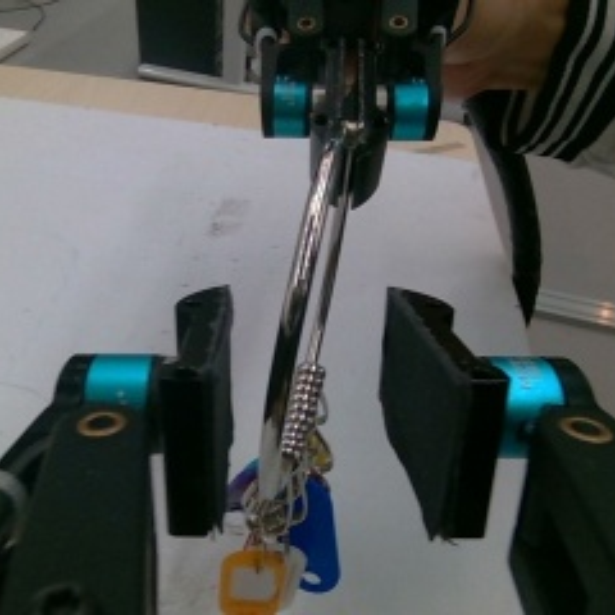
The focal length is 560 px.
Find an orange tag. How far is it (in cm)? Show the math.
Location: (254, 567)
Opposite edges: (221, 581), (285, 581)
Apparent size = 285 − 221 = 64 px
Actual size ≈ 1.9 cm
Distance from the camera = focal length × actual size ÷ apparent size = 560 × 1.9 ÷ 64 = 16.6 cm
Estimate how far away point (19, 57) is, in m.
2.27
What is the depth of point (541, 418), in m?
0.07
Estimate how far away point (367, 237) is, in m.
0.43
